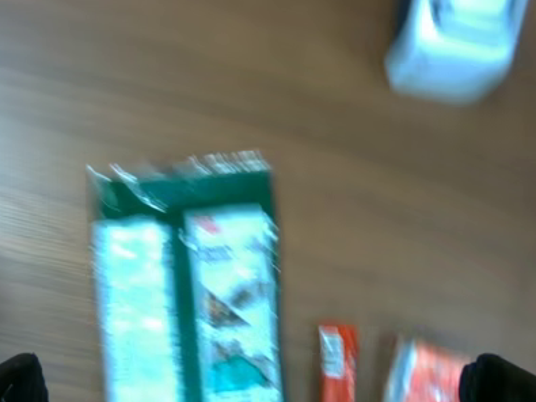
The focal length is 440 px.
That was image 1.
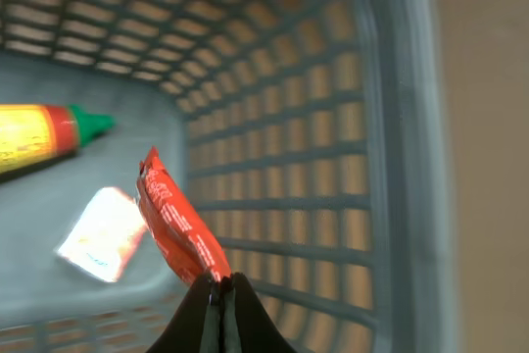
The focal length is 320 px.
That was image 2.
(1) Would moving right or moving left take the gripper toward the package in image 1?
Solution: left
